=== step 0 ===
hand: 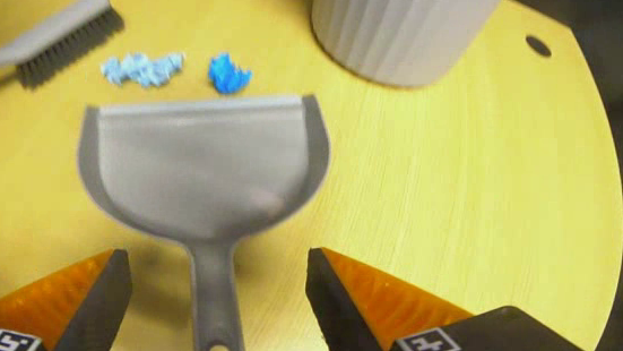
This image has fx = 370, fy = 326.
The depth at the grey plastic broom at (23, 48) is 25.5 centimeters.
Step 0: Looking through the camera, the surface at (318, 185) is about 29.6 centimeters away.
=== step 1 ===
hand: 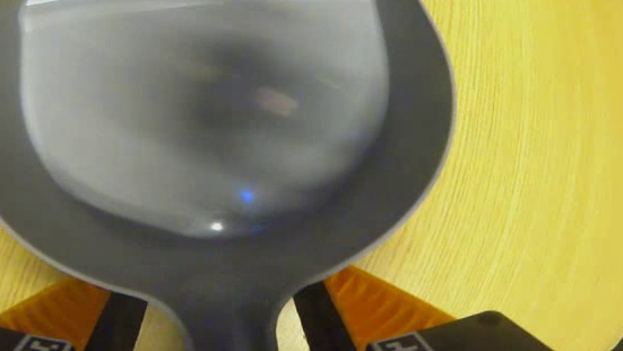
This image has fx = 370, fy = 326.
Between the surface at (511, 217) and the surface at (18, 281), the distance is 26.0 centimeters.
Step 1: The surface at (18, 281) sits 12.7 centimeters from the camera.
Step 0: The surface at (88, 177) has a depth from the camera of 25.5 centimeters.
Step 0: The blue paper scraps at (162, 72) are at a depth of 31.9 centimeters.
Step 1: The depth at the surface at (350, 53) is 16.5 centimeters.
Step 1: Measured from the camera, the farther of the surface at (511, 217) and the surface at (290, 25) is the surface at (511, 217).
